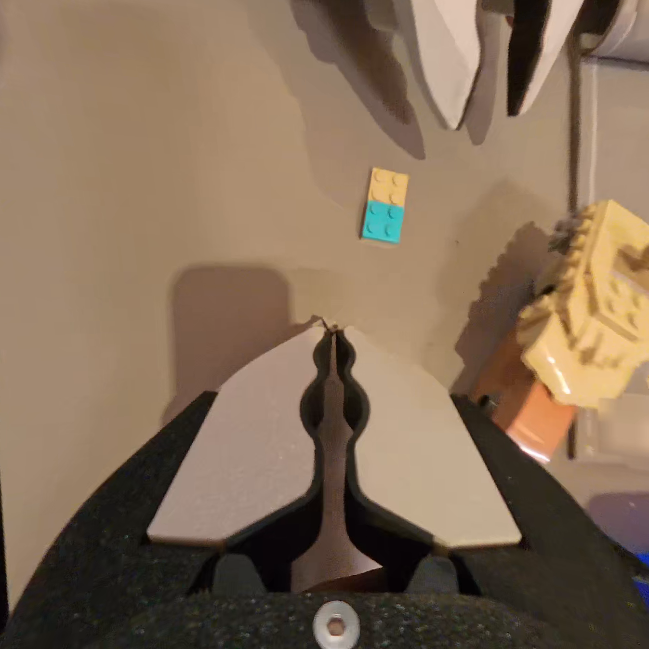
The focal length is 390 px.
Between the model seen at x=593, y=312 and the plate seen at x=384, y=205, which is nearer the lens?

The model, it seems.

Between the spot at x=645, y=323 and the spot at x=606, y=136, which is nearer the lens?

The spot at x=645, y=323, it seems.

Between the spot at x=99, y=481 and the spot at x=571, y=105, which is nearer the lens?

The spot at x=99, y=481, it seems.

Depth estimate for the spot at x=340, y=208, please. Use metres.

I'd say 0.177 metres.

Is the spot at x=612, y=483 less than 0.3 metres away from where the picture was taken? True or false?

True.

